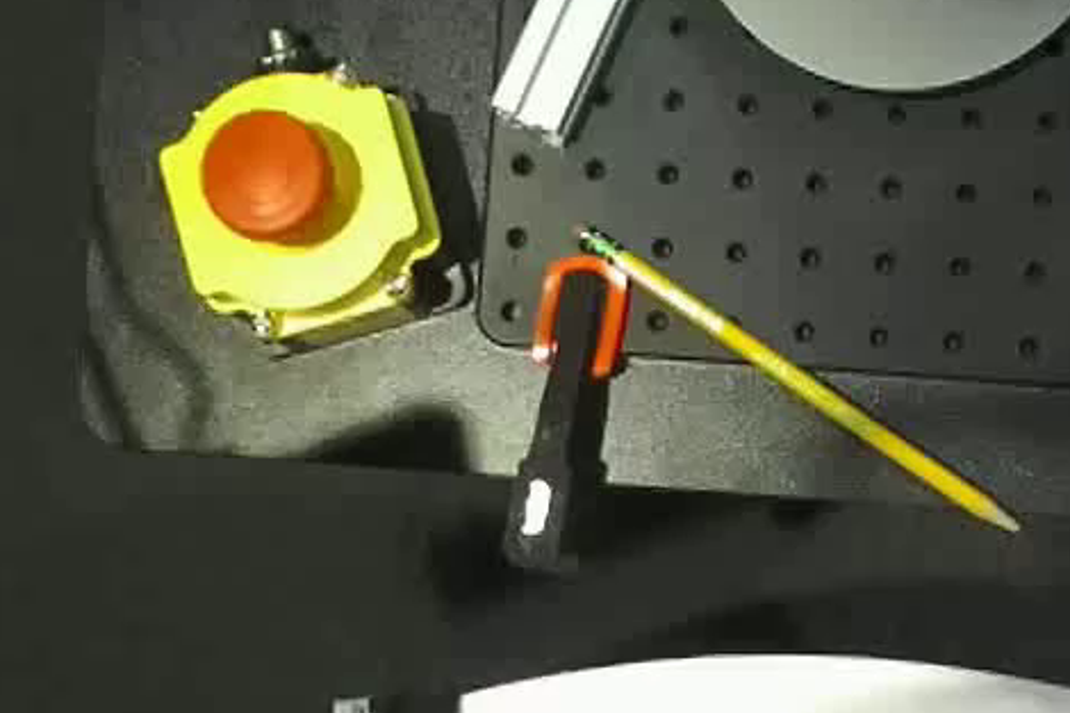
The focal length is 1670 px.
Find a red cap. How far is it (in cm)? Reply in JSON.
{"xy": [267, 167], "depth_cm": 54.3}
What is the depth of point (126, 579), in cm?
143.9
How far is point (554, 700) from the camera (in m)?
0.655
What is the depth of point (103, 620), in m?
1.441
